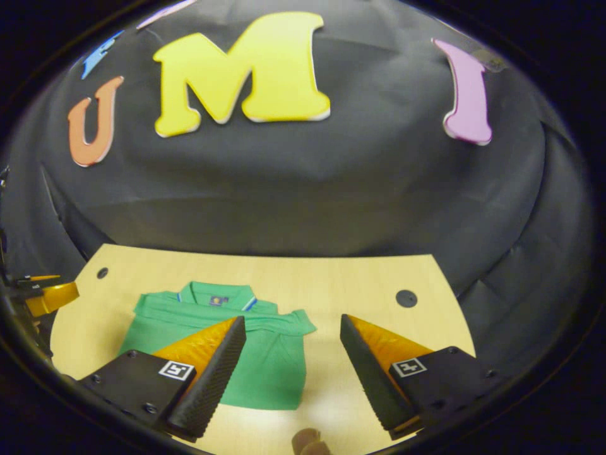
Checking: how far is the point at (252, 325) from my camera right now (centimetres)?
33.5 centimeters

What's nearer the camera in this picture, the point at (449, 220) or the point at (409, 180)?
the point at (409, 180)

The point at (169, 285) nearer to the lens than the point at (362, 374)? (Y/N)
N

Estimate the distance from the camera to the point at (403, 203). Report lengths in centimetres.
40.4 centimeters

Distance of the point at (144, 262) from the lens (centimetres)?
45.3 centimeters

